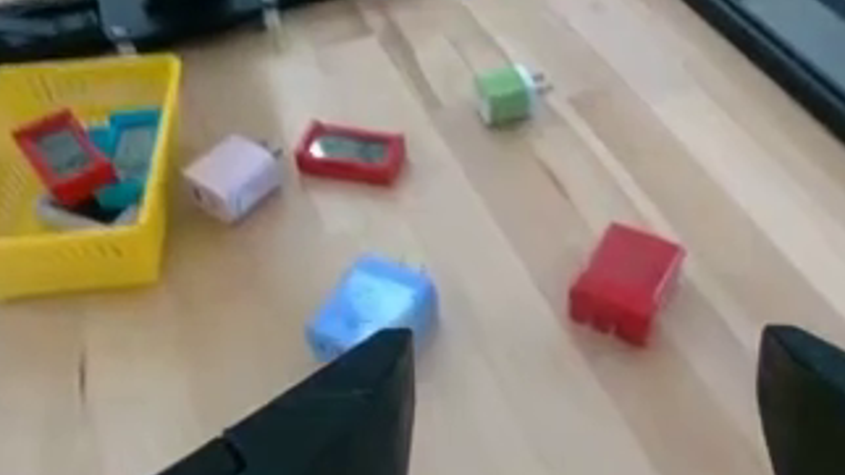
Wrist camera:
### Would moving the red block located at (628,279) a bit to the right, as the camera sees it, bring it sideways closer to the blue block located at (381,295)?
no

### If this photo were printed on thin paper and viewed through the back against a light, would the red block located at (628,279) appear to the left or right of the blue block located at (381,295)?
left

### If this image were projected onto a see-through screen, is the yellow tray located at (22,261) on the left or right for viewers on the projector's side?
left

